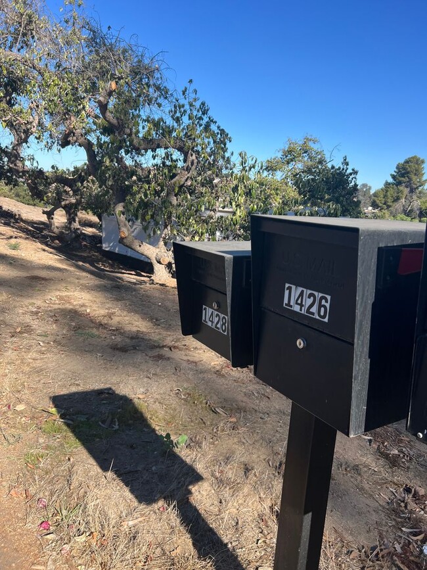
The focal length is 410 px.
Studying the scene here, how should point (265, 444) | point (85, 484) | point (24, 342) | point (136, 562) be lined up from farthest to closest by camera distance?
point (24, 342) → point (265, 444) → point (85, 484) → point (136, 562)

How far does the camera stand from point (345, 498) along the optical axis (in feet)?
8.84

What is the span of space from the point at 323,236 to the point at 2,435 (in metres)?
3.03

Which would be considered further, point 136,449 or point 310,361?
point 136,449

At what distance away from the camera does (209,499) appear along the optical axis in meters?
2.61

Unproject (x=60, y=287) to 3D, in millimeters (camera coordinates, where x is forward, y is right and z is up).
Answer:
(7375, -2775, -48)

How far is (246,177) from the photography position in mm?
8297

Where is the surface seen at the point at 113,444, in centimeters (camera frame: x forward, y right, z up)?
(309, -75, -120)

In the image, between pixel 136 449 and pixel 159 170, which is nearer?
pixel 136 449

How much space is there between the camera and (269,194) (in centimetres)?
863

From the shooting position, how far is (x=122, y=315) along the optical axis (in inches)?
247

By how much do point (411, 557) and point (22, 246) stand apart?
1095cm

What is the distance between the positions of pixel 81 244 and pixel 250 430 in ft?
40.1

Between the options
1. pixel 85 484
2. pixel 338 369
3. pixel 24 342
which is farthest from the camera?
pixel 24 342

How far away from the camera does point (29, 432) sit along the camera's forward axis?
3.13m

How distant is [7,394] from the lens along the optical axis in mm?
3584

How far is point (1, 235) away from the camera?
11914 mm

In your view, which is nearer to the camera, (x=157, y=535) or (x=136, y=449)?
(x=157, y=535)

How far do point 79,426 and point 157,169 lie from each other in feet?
22.1

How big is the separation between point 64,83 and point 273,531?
8.52 m

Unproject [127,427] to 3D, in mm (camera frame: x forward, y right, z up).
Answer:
(3309, -696, -1157)

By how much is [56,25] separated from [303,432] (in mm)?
10188

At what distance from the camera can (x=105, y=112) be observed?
8781mm
